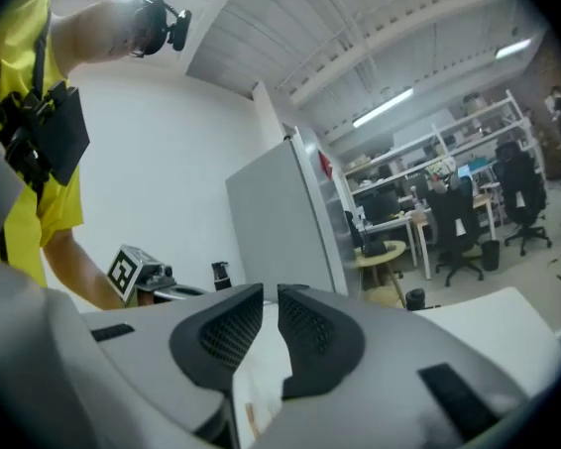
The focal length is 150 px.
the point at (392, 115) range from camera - 94 inches
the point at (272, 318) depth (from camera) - 22 inches
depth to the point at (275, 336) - 18 inches
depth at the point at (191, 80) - 37 inches
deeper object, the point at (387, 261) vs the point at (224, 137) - the point at (224, 137)
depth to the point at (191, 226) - 31 inches
